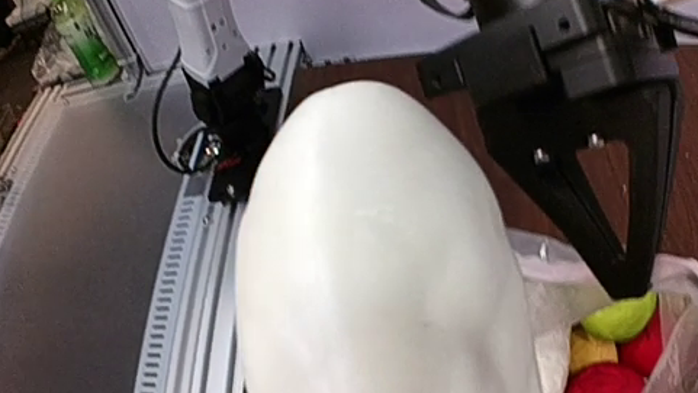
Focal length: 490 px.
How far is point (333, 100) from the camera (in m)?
0.081
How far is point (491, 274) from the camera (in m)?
0.074
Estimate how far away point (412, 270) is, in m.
0.069
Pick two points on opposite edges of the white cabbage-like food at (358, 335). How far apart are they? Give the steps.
Physical span ≈ 4.7 cm
Endpoints: (241, 356), (525, 307)
Apparent span = √((525 - 241)² + (356 - 307)²) = 288 px
